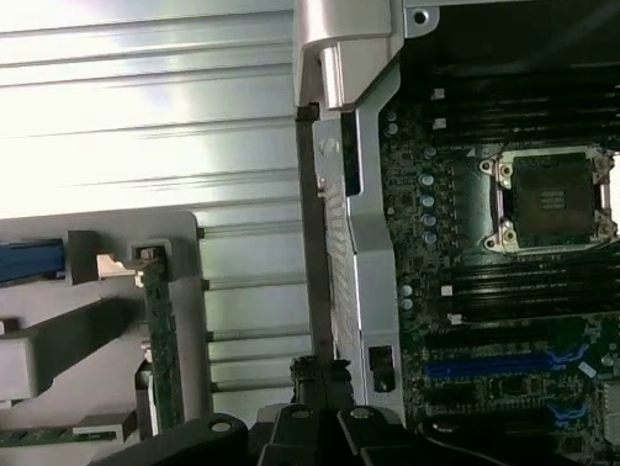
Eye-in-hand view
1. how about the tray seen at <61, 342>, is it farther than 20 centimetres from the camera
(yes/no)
Yes.
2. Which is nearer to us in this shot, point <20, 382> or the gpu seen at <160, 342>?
Point <20, 382>.
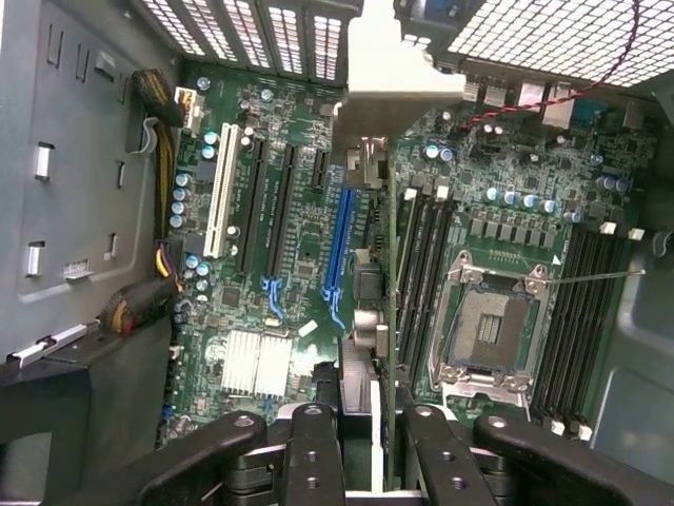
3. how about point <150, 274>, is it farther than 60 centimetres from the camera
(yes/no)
No.
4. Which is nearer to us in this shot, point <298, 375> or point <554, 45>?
Point <554, 45>.
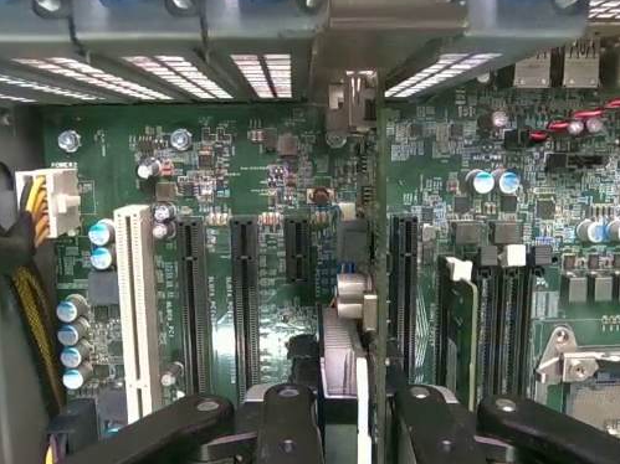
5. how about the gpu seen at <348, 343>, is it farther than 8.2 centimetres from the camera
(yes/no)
Yes.
